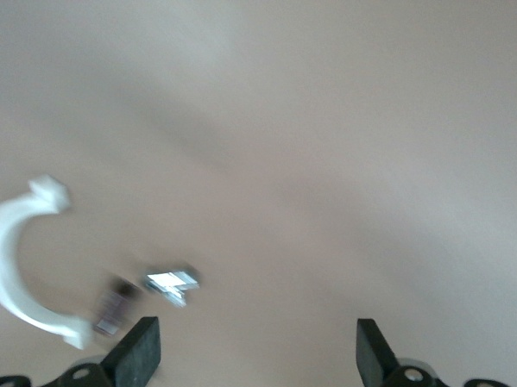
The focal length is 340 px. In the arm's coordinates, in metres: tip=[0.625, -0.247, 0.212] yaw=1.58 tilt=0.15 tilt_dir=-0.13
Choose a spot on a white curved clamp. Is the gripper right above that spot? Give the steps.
White curved clamp: pixel (7, 268)
Going straight down, the gripper lands at: (273, 222)
Offset right in the image: about -0.312 m
Offset up in the image: about -0.050 m
Image right, in the arm's axes = (cos(yaw), sin(yaw)) = (cos(1.58), sin(1.58)) = (-0.009, 1.000)
Image up, in the arm's axes = (-sin(yaw), cos(yaw)) = (-1.000, -0.009)
Move = offset right * image right + offset up * image up = -0.312 * (-0.009, 1.000) + (-0.050) * (-1.000, -0.009) = (0.053, -0.312) m
Target = tip + move = (0.625, -0.247) + (0.053, -0.312) = (0.678, -0.559) m
Distance to move = sqrt(0.053^2 + (-0.312)^2) = 0.316 m
Lined up (within 0.02 m)? 0.316 >= 0.02, so no
